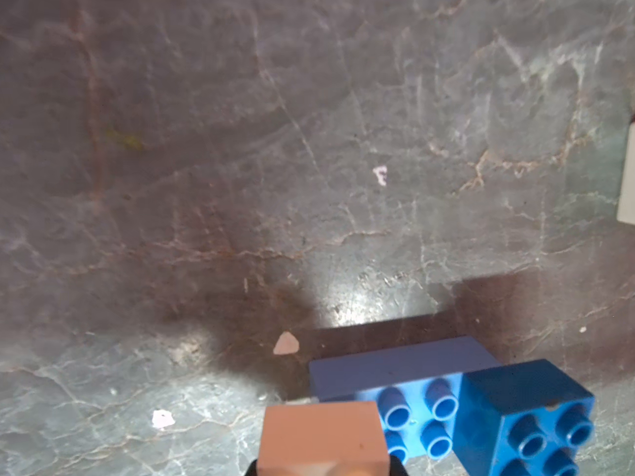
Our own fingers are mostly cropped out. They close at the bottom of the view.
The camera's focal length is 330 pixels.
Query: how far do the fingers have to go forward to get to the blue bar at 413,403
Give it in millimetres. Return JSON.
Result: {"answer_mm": 19}
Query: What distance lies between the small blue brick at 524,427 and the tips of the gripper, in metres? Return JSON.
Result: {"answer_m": 0.058}
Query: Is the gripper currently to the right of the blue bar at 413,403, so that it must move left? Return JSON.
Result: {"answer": false}
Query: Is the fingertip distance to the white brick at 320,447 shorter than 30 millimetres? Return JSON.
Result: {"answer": true}
